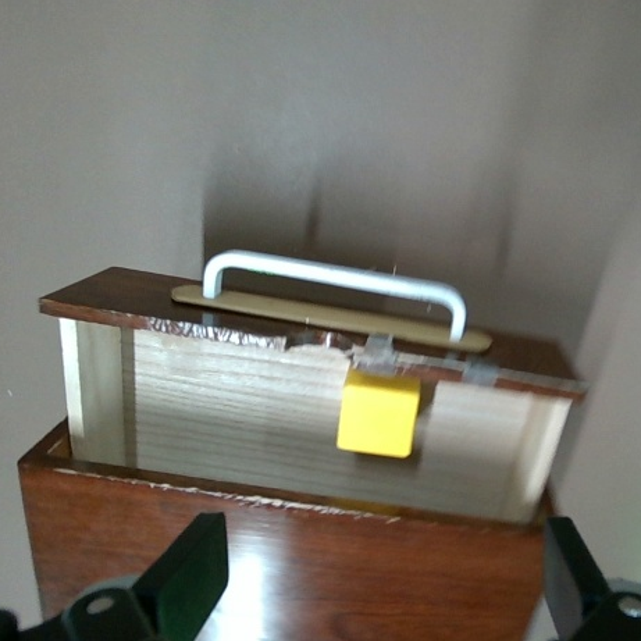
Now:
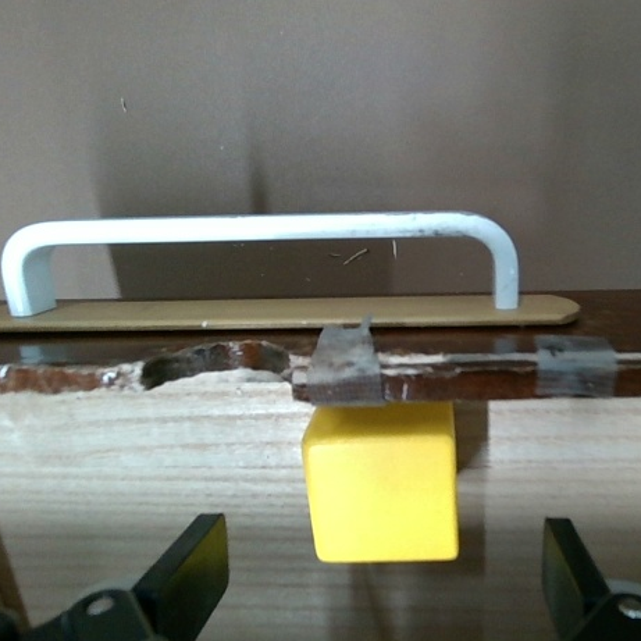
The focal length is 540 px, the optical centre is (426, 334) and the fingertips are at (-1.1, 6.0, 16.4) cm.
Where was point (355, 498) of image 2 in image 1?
[364, 419]
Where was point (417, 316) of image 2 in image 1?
[413, 335]
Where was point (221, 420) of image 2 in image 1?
[286, 365]
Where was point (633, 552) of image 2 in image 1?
[501, 476]
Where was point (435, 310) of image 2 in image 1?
[421, 333]
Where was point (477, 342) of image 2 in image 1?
[439, 353]
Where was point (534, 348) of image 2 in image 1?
[465, 360]
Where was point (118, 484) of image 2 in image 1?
[215, 392]
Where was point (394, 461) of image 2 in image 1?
[388, 403]
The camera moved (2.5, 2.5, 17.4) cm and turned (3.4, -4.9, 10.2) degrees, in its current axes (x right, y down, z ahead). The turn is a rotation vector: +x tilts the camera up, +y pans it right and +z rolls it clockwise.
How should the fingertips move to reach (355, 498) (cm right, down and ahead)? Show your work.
In image 1: (364, 419)
Lens distortion: small
Without the rotation = (364, 419) rotated by (-3.4, 4.9, -10.2) degrees = (429, 457)
Parallax in x = 429 - 355 = 74 px
Pixels from centre = 429 - 426 = 3 px
Depth = (focal length * move right - pixels from centre * move ahead) / parallax = (540 * 2.5 - 3 * 17.4) / 74 = (1350 - 52.2) / 74 = 1297.8 / 74 = 17.5 cm
Right of the camera = (x - centre x) * depth / focal length = (355 - 426) * 17.5 / 540 = -2.3 cm
Down from the camera = (y - centre y) * depth / focal length = (498 - 334) * 17.5 / 540 = 5.3 cm
Offset = (right, down, depth) - fingertips = (-2.3, 5.3, 17.5) - (-1.1, 6.0, 16.4) = (-1.2, -0.7, 1.1) cm
Would closing now pinch that exact spot? maybe
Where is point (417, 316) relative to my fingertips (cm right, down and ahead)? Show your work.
In image 1: (413, 335)
Lens distortion: small
Without the rotation = (413, 335) rotated by (-3.4, 4.9, -10.2) degrees = (462, 365)
Parallax in y = 365 - 316 = 49 px
Pixels from centre = 365 - 334 = 31 px
Depth = (focal length * move down - pixels from centre * move ahead) / parallax = (540 * 2.5 - 31 * 17.4) / 49 = (1350 - 539.4) / 49 = 810.6 / 49 = 16.5 cm
Right of the camera = (x - centre x) * depth / focal length = (417 - 426) * 16.5 / 540 = -0.3 cm
Down from the camera = (y - centre y) * depth / focal length = (316 - 334) * 16.5 / 540 = -0.6 cm
Offset = (right, down, depth) - fingertips = (-0.3, -0.6, 16.5) - (-1.1, 6.0, 16.4) = (0.8, -6.6, 0.1) cm
Would closing now pinch that exact spot? no
